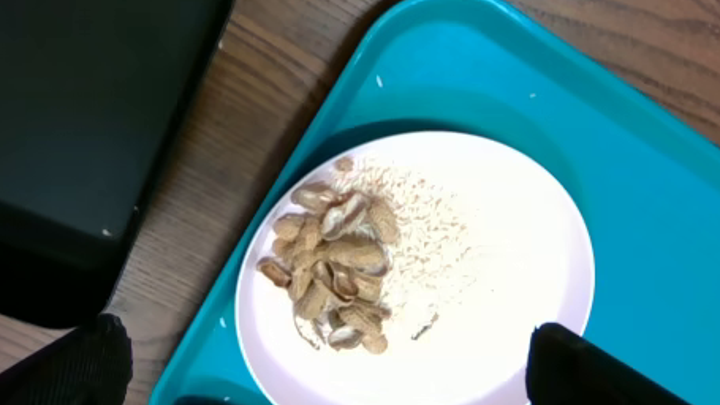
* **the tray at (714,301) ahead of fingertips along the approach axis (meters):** 0.17
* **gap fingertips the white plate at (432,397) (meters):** 0.24
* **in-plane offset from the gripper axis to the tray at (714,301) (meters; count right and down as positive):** 0.23, 0.14
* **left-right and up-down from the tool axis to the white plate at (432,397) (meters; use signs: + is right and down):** 0.06, 0.18
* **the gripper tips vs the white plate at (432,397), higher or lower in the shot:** higher
